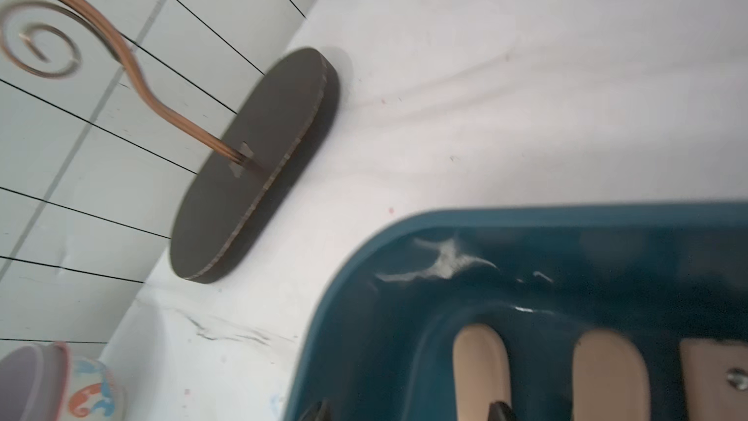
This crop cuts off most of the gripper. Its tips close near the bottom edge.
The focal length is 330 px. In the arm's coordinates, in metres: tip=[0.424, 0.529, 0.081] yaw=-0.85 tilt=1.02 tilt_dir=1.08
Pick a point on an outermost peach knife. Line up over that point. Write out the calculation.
Outermost peach knife: at (480, 371)
Going straight down, the gripper lands at: (467, 417)
Gap right in the picture ≈ 0.007 m
Gap up in the picture ≈ 0.015 m
Picture right, in the arm's axes = (cos(yaw), sin(yaw)) = (cos(-0.85), sin(-0.85)) = (0.660, -0.751)
Picture up, in the arm's axes = (-sin(yaw), cos(yaw)) = (0.751, 0.660)
Move = gap right * picture right + gap up * picture up = 0.007 * (0.660, -0.751) + 0.015 * (0.751, 0.660) = (0.016, 0.005) m
Target = tip + move = (0.424, 0.529) + (0.016, 0.005) = (0.440, 0.534) m
Length of the move = sqrt(0.016^2 + 0.005^2) = 0.017 m
Lined up before the move (within 0.02 m)? 0.017 < 0.02, so yes
